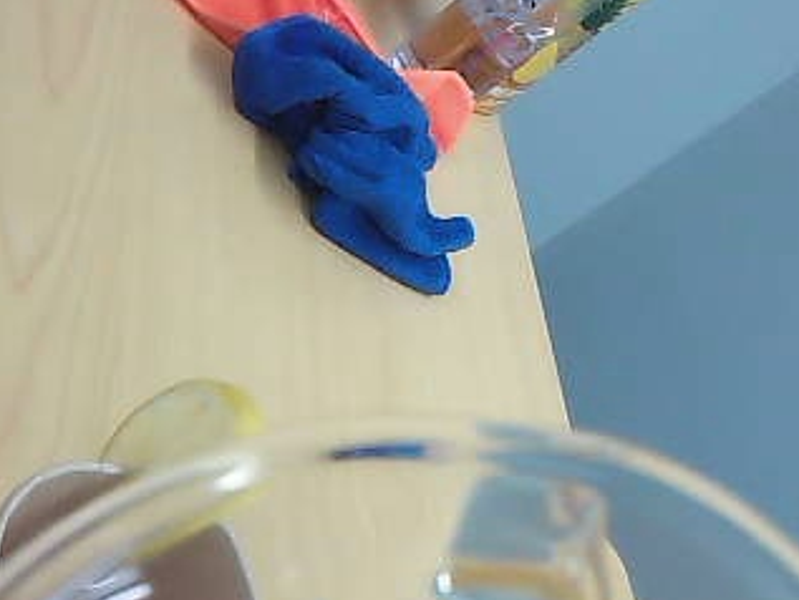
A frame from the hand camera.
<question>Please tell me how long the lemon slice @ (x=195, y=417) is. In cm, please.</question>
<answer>4.3 cm</answer>
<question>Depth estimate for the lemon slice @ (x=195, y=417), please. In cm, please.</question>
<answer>29.7 cm</answer>
